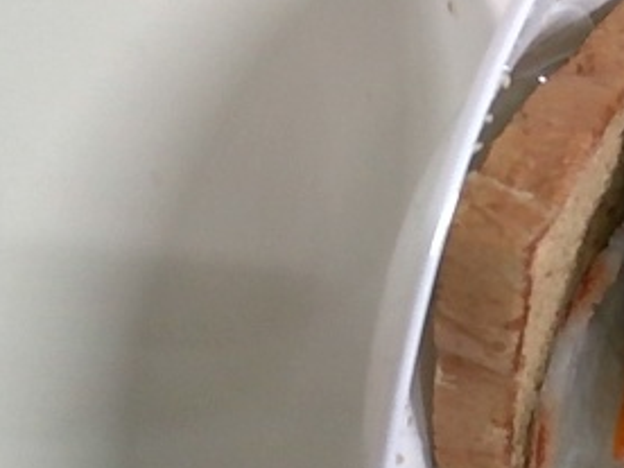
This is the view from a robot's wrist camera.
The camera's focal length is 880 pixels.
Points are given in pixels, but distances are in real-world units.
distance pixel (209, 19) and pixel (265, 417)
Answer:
9.5 centimeters.
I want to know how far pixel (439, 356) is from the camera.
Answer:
15.6 centimeters.
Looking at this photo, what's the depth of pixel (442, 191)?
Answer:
13.3 centimeters.
